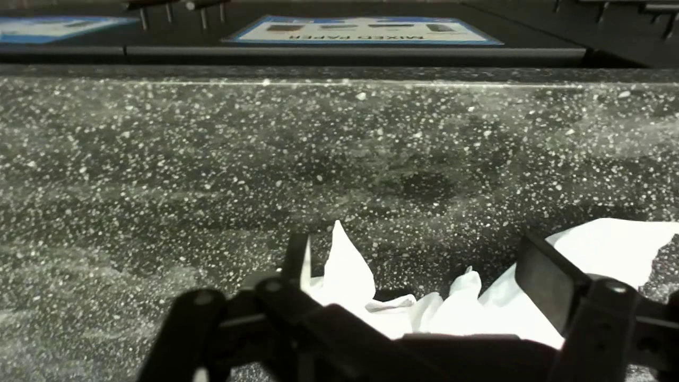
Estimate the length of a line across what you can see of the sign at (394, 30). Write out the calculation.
Actual span ≈ 29.0 cm
Edges: (244, 29), (480, 31)
Span in pixels = sqrt((480 - 244)^2 + (31 - 29)^2) = 236 px
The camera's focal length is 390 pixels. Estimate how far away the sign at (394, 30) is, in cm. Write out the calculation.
Depth = focal length * actual span / span in pixels = 390 * 29.0 / 236 = 47.9 cm
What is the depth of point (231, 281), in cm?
30.1
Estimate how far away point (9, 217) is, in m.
0.279
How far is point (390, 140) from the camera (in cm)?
23.8
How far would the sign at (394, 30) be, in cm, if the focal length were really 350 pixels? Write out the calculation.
Depth = focal length * actual span / span in pixels = 350 * 29.0 / 236 = 43.0 cm
